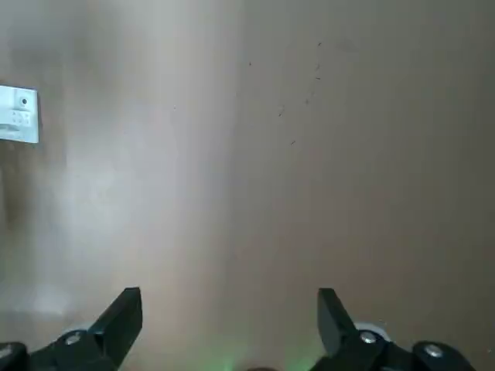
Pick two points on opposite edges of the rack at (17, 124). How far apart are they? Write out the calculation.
Real size ≈ 9.6 cm
Edges: (19, 87), (19, 141)
Apparent size = 141 - 87 = 54 px
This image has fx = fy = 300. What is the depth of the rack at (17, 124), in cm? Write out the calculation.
Depth = focal length × real size / apparent size = 300 × 9.6 / 54 = 53.3 cm
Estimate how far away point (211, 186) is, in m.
0.57
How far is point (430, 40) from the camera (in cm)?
49.9
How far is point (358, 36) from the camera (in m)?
0.50
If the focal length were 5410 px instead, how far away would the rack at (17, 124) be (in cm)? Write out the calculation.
Depth = focal length × real size / apparent size = 5410 × 9.6 / 54 = 961.8 cm
